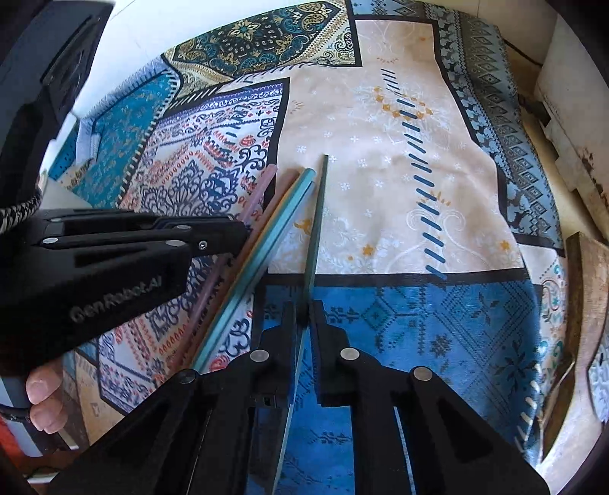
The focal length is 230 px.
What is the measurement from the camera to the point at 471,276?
4.38 inches

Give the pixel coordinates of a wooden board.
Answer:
[586,304]

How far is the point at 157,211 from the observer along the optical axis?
175 millimetres

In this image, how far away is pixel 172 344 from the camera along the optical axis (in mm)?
138

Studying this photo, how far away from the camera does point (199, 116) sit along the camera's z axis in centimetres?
20.0

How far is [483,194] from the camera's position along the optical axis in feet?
0.39

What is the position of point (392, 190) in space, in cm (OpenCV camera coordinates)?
(6.0, -3.8, 13.7)

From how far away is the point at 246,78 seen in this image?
199mm

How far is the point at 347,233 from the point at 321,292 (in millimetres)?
38

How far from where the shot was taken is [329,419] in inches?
4.19

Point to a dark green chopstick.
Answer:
[318,213]

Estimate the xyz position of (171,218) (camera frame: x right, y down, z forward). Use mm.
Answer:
(-66, -17, 110)

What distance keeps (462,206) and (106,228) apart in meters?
0.21

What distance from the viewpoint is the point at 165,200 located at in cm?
17.6

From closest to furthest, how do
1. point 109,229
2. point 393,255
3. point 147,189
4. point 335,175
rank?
point 109,229 → point 393,255 → point 335,175 → point 147,189

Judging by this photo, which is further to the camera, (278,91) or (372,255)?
(278,91)

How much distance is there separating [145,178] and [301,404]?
0.778ft

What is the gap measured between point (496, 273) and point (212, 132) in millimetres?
246

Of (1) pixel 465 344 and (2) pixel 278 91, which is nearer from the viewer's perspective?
(1) pixel 465 344
